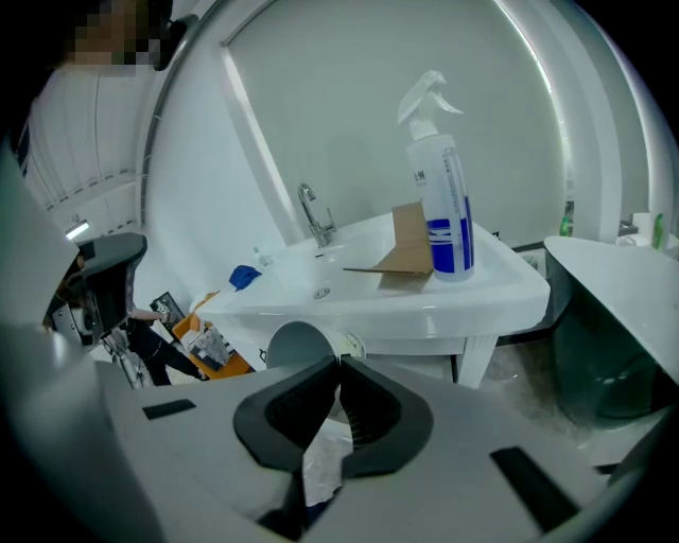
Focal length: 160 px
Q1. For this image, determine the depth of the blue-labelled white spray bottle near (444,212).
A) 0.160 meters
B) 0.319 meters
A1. A

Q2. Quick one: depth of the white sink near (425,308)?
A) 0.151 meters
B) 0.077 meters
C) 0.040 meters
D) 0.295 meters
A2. A

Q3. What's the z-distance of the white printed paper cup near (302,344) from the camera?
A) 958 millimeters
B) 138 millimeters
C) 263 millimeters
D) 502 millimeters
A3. B

